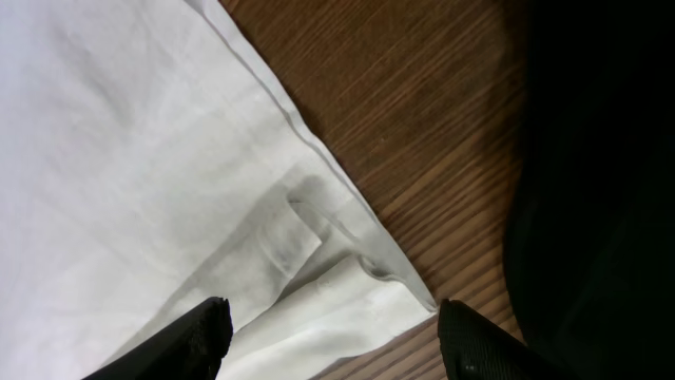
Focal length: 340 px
Does the end effector need a leftward or rightward shift to align with the white cloth seen at x=181, y=201?
Answer: left
Give the along-axis distance from the fingertip plane to the white cloth seen at x=181, y=201. [meters] Number only.
Answer: 0.099
